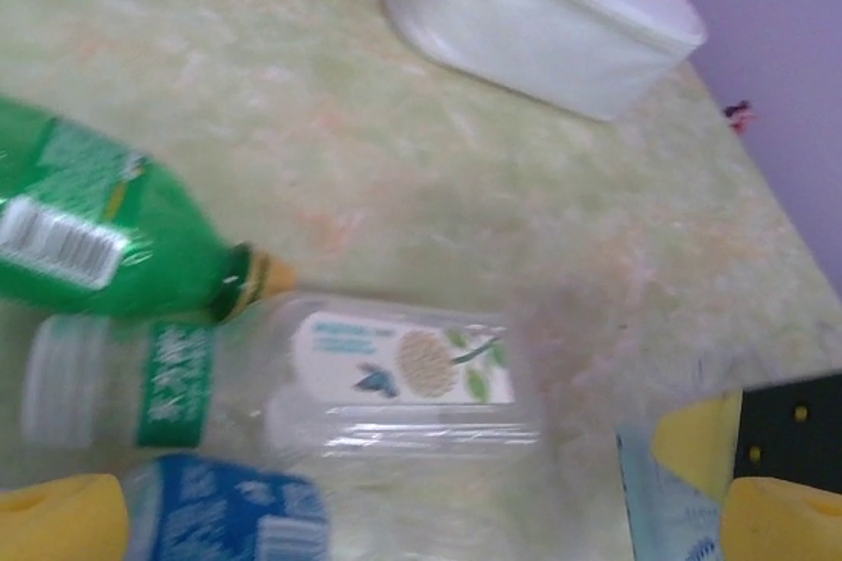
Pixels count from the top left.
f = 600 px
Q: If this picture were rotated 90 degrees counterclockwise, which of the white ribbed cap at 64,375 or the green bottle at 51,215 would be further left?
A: the green bottle
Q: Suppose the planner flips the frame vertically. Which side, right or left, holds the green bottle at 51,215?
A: left
